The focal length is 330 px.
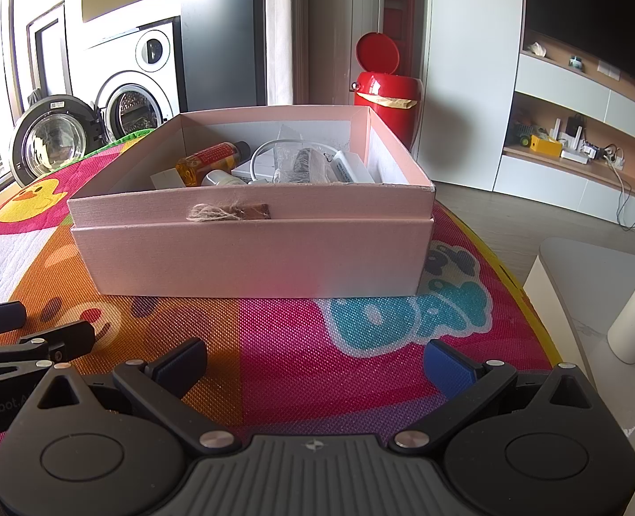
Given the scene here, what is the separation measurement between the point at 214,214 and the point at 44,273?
181 mm

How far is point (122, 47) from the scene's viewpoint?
102.5cm

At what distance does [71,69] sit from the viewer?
1154 mm

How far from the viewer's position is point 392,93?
101.9 centimetres

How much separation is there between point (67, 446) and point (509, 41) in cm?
172.7

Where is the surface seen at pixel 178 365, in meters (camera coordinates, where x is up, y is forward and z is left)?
(-0.035, 0.098, 0.046)

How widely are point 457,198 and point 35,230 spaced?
159.8 cm

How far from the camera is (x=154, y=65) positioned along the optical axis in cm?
106.6

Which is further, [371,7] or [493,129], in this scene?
[493,129]

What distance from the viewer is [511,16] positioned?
99.3 centimetres

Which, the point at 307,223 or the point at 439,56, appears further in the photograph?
the point at 439,56

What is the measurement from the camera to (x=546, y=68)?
3.608 feet

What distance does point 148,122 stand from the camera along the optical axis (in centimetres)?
128.6

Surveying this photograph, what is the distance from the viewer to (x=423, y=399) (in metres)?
0.132

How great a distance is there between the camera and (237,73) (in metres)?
1.068

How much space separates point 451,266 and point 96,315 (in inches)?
9.20

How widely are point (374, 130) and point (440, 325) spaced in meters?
0.184

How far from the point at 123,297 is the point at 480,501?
0.676ft

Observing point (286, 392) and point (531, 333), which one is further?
point (531, 333)

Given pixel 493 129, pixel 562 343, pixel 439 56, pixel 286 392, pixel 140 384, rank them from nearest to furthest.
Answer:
pixel 140 384 → pixel 286 392 → pixel 562 343 → pixel 439 56 → pixel 493 129

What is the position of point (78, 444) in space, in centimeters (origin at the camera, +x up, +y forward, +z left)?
(-3.6, 4.4, 4.7)

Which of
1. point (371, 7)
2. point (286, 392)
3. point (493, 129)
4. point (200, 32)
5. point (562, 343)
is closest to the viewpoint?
point (286, 392)

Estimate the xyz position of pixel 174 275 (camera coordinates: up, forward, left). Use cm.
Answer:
(-0.9, 17.0, 7.9)
